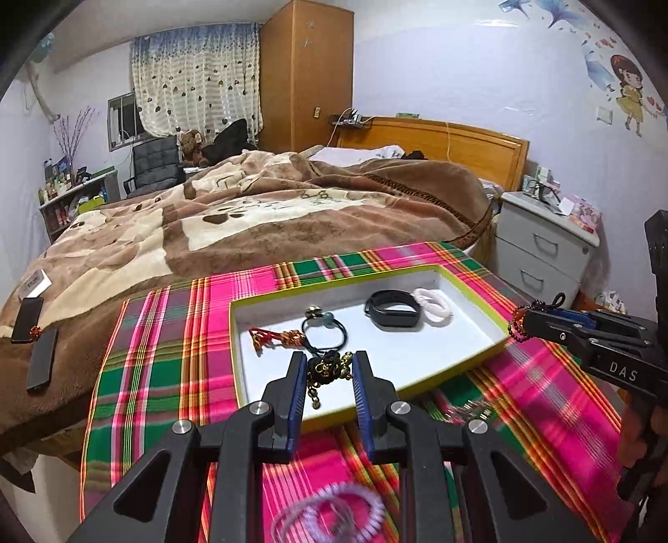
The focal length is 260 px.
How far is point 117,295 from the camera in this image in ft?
1.326

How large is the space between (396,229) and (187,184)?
97.2 centimetres

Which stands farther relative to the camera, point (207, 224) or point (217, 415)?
point (207, 224)

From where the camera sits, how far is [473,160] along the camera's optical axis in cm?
105.4

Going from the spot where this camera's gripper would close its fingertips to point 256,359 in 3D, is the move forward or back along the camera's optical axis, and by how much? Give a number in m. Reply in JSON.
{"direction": "forward", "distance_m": 0.109}

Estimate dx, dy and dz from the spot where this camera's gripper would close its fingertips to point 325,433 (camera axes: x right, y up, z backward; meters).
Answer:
(-0.005, -0.077, -0.050)

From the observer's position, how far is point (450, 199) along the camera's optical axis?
794 millimetres

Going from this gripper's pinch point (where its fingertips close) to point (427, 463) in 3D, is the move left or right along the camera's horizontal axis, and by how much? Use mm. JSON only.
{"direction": "right", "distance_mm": 25}

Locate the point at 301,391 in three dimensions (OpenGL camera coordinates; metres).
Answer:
(-0.011, -0.038, -0.093)

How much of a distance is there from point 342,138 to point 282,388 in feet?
7.196

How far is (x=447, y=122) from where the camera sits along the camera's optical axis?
110.2 centimetres

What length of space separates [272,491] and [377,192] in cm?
97.8

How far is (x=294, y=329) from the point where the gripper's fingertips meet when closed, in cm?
13.2

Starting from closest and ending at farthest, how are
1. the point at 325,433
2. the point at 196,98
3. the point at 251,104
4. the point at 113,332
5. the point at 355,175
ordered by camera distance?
1. the point at 325,433
2. the point at 113,332
3. the point at 355,175
4. the point at 196,98
5. the point at 251,104

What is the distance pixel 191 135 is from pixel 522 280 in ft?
8.401

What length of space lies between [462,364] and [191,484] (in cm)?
22.5

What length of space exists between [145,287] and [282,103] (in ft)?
6.217

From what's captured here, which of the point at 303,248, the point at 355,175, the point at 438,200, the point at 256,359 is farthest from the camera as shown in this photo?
the point at 355,175

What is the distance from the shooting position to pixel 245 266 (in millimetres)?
511

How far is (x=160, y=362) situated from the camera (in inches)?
8.80

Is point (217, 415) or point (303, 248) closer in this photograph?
point (217, 415)

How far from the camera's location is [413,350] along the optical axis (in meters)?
0.253

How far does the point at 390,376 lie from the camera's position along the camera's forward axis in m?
0.226

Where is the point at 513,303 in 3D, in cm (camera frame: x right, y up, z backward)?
(28.0, -1.8, -32.2)

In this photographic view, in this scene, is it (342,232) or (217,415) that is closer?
(217,415)

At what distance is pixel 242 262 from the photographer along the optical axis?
51.9 centimetres

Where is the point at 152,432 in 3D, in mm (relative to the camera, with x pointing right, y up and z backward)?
(-156, -122, -159)
